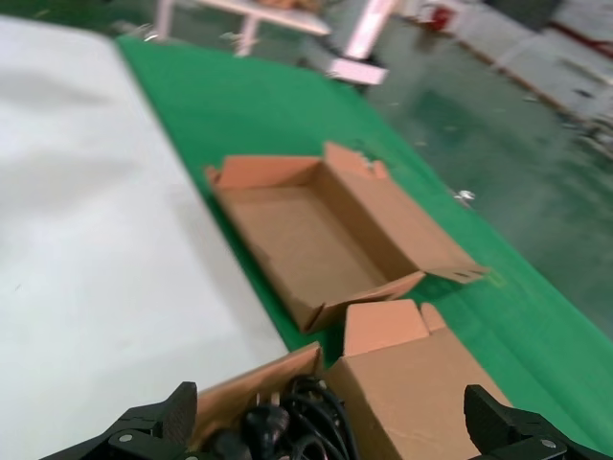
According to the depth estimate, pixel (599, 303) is 2.57 m from the camera.
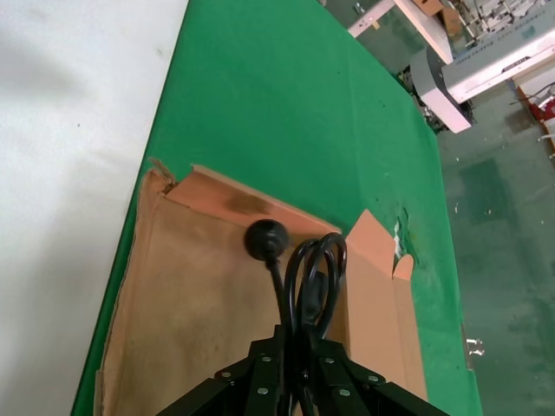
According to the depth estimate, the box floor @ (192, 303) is 0.27 m from the camera.
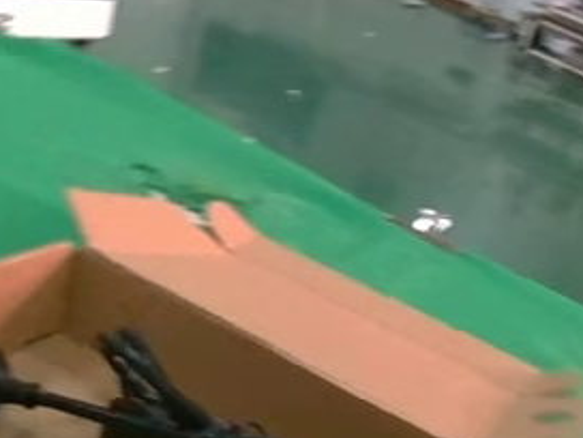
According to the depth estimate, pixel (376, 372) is 0.46 m from the camera.
